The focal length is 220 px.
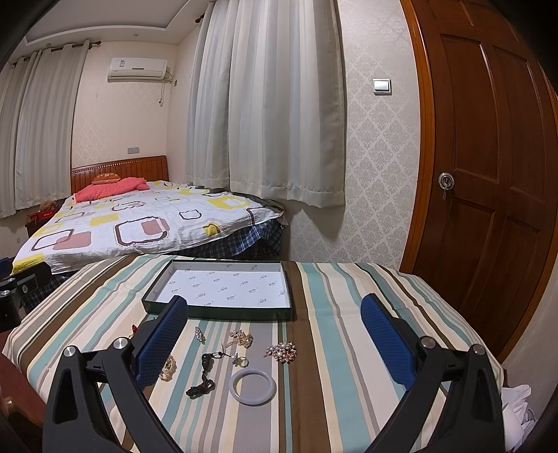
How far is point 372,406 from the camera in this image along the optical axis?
0.21m

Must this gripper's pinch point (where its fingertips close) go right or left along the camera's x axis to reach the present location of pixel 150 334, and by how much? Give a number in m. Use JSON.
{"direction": "left", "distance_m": 0.052}

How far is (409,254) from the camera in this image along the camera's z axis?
78.3cm

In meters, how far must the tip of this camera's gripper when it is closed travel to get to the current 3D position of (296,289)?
0.41

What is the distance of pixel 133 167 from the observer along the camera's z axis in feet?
7.19

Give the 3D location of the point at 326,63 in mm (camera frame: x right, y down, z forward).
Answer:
(256, -821, 721)

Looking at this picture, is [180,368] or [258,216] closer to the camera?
[180,368]

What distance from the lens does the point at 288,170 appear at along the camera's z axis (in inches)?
43.53

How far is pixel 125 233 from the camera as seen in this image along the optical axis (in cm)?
76.3

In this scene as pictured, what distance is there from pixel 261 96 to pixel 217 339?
1.17m

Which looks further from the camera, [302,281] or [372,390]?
[302,281]

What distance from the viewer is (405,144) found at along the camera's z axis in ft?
2.27

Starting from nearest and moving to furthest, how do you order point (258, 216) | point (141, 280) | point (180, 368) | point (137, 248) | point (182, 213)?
point (180, 368)
point (141, 280)
point (137, 248)
point (182, 213)
point (258, 216)

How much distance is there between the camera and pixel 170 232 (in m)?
0.87

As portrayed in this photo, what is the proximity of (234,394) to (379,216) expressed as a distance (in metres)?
0.88

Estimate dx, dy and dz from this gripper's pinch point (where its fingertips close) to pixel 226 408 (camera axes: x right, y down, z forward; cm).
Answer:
(-6.5, 20.0, 9.3)

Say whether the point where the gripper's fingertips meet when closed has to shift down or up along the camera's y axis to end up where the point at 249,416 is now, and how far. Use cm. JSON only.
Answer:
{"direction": "down", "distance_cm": 20.5}

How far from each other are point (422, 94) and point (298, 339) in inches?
37.72

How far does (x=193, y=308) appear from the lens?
15.52 inches

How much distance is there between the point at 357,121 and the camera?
0.81 meters

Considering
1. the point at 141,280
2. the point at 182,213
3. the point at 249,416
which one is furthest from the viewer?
the point at 182,213

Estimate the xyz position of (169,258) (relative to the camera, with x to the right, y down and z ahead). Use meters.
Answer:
(-0.355, 0.067, 0.676)

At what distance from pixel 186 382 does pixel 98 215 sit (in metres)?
1.18

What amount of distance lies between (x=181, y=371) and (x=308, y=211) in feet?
3.25

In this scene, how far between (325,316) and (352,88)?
96.8 centimetres

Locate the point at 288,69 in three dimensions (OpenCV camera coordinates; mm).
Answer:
(90, -934, 899)

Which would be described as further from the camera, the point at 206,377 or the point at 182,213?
the point at 182,213
